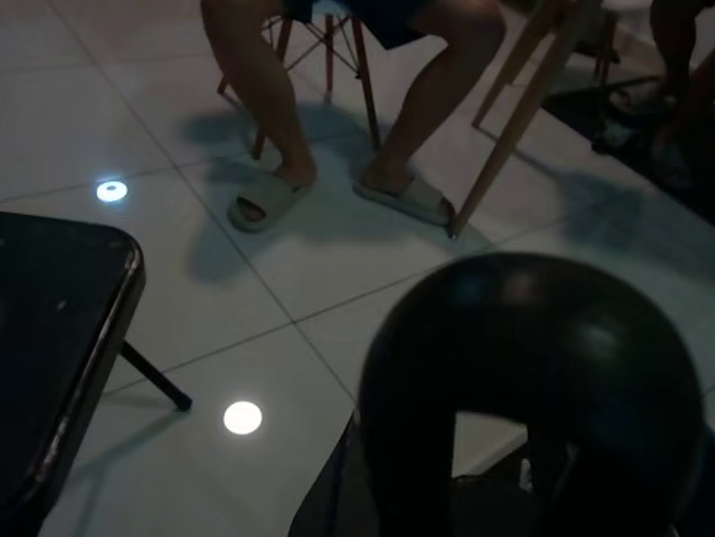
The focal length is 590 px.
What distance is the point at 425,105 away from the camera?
1.252 meters

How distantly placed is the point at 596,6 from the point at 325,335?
794 millimetres

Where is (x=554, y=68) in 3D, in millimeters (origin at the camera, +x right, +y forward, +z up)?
(386, 1145, 390)

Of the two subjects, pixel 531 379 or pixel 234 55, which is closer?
pixel 531 379

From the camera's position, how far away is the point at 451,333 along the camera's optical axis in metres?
0.091

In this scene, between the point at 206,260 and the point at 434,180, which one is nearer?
the point at 206,260

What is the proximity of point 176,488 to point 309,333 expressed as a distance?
1.170 ft

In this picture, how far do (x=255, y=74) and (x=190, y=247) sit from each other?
14.05 inches

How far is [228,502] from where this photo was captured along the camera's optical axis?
82.7 centimetres

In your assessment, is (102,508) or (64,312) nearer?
(64,312)

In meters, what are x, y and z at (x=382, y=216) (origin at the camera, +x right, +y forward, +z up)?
(0.058, 1.379, 0.118)

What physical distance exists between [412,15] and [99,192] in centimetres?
74.1

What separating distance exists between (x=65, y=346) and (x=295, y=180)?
853 millimetres

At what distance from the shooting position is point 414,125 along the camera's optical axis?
1.289 metres

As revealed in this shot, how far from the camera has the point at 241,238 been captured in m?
1.248

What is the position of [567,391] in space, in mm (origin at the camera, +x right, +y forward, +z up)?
(31, 86, -18)

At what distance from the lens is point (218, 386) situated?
0.966 m

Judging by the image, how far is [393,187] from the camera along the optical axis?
1386 millimetres

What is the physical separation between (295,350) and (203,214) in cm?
41.5

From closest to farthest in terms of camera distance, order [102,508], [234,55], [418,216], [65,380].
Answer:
[65,380] → [102,508] → [234,55] → [418,216]

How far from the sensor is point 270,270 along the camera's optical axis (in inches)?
46.81

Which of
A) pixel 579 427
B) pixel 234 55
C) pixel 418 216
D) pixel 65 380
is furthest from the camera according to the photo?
pixel 418 216

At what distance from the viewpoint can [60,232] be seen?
641 millimetres
